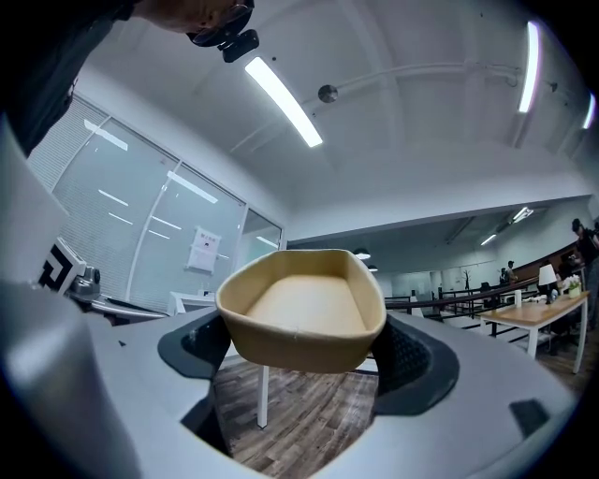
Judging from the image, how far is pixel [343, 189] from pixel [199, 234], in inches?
roughly 94.5 in
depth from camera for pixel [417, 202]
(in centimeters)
roughly 171.1 cm
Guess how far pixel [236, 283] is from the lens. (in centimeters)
roughly 10.7 cm
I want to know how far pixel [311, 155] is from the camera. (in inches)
roughly 98.9 in
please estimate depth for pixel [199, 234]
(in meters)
roughly 1.418 m
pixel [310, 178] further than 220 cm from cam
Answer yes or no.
yes
